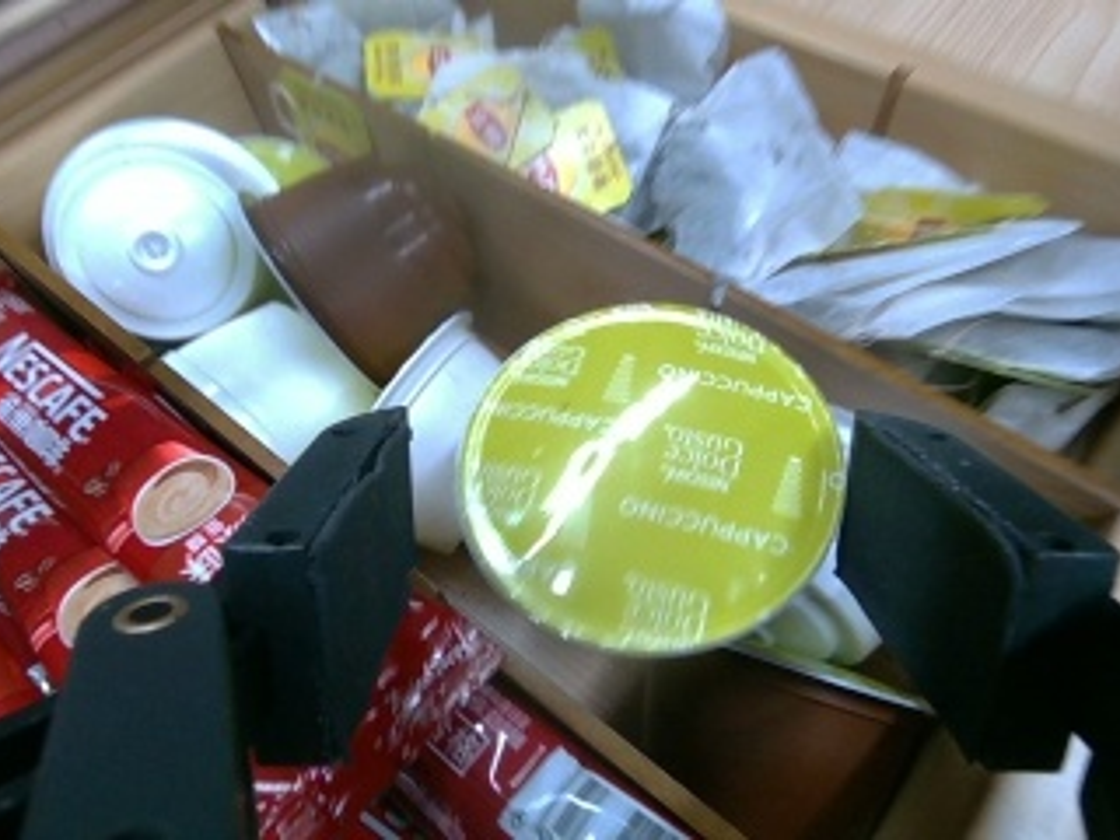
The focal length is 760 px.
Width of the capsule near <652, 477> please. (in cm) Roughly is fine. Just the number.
5
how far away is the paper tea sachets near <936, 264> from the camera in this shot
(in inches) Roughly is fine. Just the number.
5
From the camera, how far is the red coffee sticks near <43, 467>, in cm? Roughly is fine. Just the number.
12
